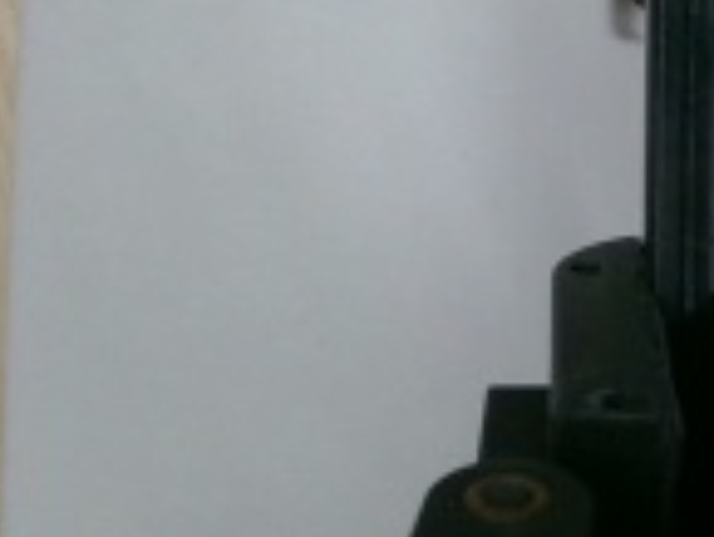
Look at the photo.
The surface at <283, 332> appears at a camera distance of 189 mm.
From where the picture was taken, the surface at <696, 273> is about 94 mm away.
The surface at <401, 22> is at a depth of 184 mm.
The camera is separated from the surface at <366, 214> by 185 mm.
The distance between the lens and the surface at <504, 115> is 180 mm.
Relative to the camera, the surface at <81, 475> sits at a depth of 197 mm.
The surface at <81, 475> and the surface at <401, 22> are 95 mm apart.
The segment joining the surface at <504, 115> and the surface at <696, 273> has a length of 90 mm.
